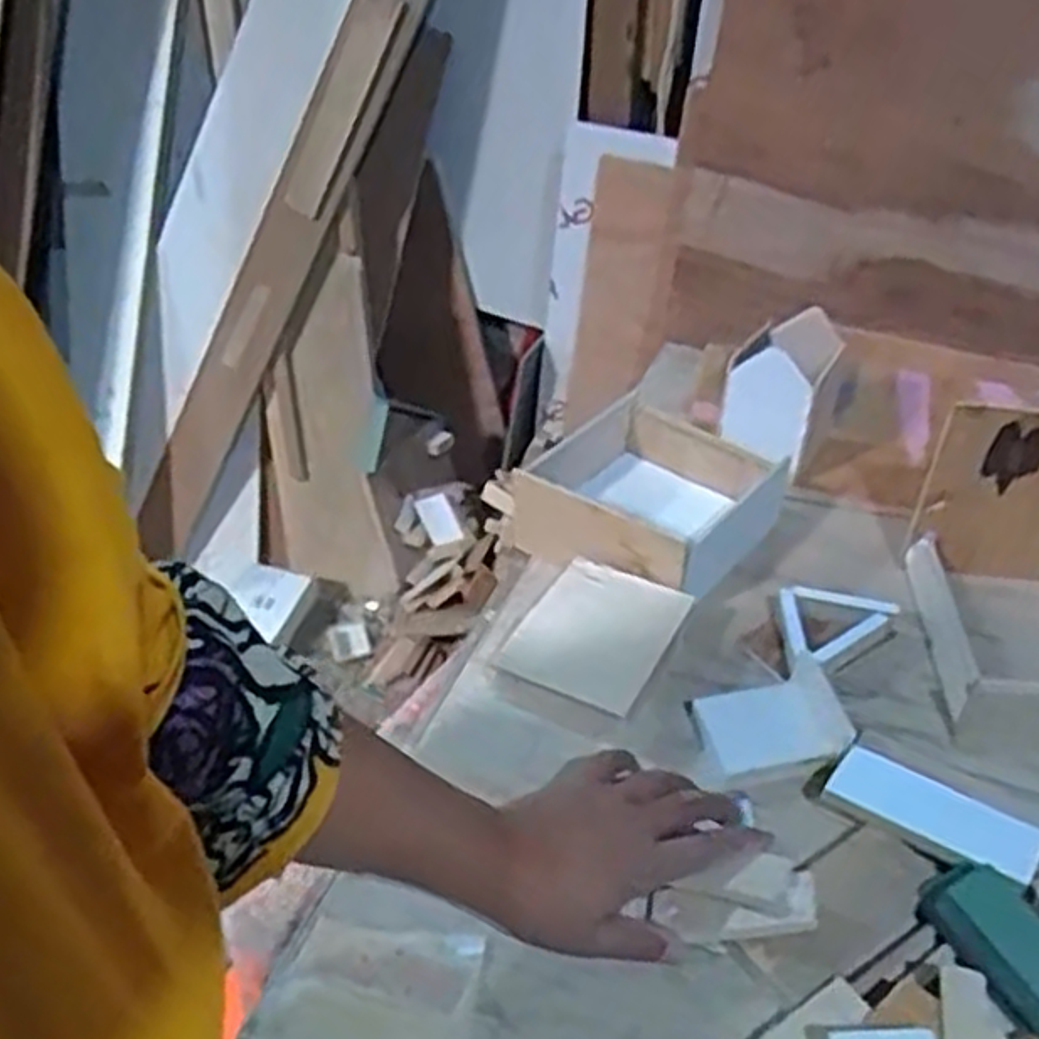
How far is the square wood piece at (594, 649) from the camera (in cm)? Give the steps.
Edge pixels: (494, 663), (694, 599)
Actual span: about 13.6 cm
Span in the image = sqrt((694 - 494)^2 + (663 - 599)^2) = 210 px
Focal length: about 1110 px
Depth = focal length * actual span / span in the image = 1110 * 13.6 / 210 = 71.9 cm
